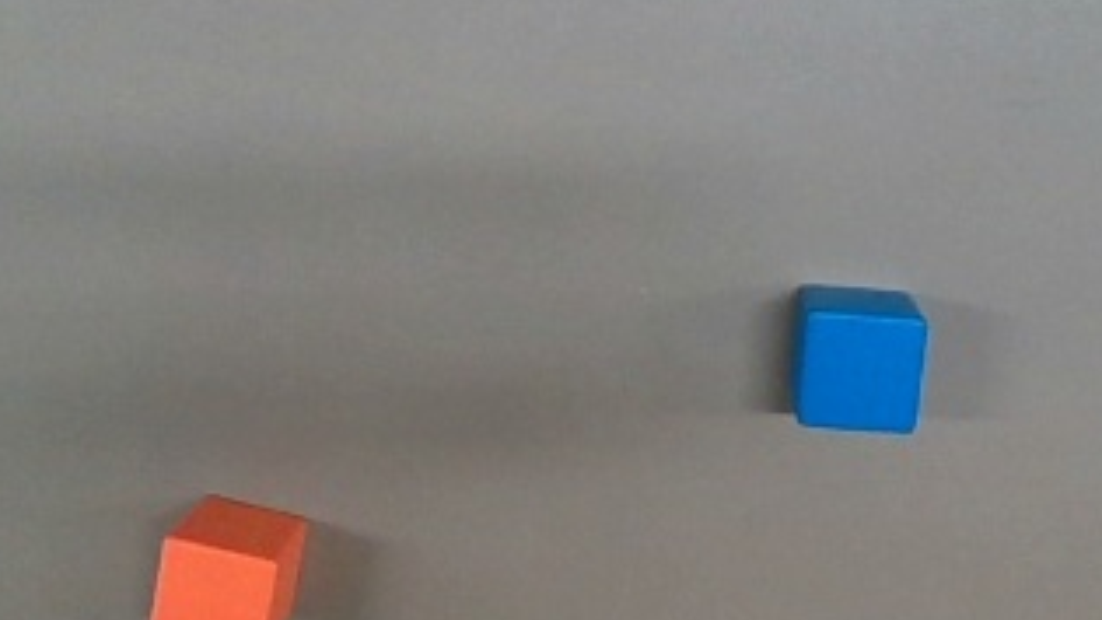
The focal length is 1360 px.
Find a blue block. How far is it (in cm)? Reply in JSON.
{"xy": [862, 338], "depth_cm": 54.6}
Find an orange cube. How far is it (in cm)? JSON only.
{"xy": [232, 555], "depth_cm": 57.3}
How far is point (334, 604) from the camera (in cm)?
62.9
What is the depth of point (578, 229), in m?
0.585
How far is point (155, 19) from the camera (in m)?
0.564
